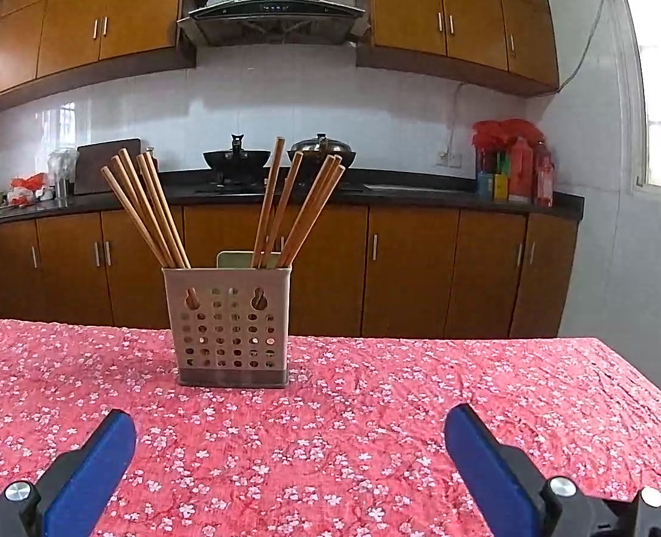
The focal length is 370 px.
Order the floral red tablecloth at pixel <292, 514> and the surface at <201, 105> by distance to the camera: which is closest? The floral red tablecloth at pixel <292, 514>
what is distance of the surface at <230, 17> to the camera 1.4 metres
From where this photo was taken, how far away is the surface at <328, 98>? 1.9 metres
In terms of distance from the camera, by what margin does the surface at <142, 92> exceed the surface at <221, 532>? 1.5 metres
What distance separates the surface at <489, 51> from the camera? 1.6 metres
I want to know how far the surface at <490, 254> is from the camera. 1.6 metres
